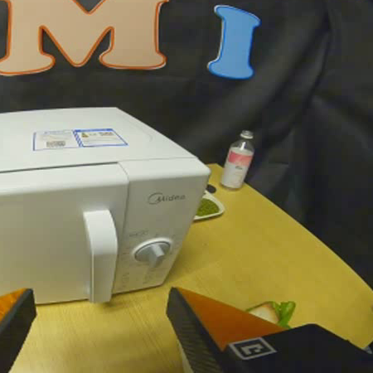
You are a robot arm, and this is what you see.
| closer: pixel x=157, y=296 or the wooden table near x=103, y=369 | wooden table near x=103, y=369 |
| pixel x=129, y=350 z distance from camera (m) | 0.26 |
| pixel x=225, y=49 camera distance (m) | 0.61 |
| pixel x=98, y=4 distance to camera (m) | 0.40 |
